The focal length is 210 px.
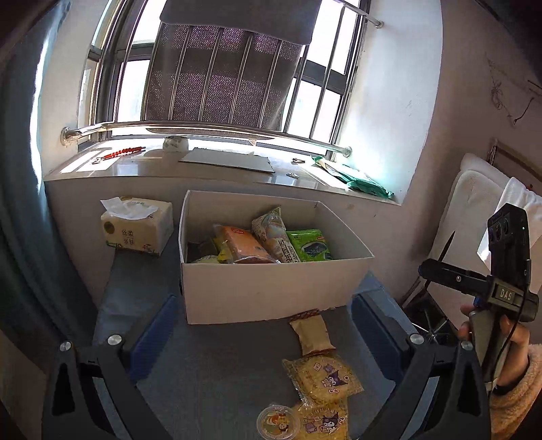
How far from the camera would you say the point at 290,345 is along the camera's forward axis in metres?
0.274

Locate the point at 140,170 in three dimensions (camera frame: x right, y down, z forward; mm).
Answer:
(-306, -155, 420)

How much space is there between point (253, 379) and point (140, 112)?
0.947 meters

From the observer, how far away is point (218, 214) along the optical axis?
1.310ft

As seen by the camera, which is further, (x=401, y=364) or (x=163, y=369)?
(x=163, y=369)

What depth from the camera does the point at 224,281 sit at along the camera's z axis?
0.751 ft

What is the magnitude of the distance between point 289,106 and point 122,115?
74.1 cm

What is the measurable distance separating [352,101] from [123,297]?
124.4 centimetres

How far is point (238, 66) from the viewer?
0.634 m

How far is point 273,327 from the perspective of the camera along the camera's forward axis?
0.972 ft

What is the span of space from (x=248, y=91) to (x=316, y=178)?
0.478 metres

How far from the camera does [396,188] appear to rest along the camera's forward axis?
70.4 centimetres

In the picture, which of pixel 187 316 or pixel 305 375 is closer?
pixel 305 375

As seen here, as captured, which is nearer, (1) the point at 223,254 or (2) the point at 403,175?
(1) the point at 223,254

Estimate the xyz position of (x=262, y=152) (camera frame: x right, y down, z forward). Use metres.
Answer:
(-0.022, -0.344, 0.826)

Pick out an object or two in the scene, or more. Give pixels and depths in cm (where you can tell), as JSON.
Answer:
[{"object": "white box", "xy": [271, 290], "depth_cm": 26.2}, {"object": "small jelly cup", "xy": [278, 422]}, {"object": "desk", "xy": [210, 378], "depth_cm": 20.6}, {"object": "beige wafer pack", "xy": [313, 333], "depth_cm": 28.0}]

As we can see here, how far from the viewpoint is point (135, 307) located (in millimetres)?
259

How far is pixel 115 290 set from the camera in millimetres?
269
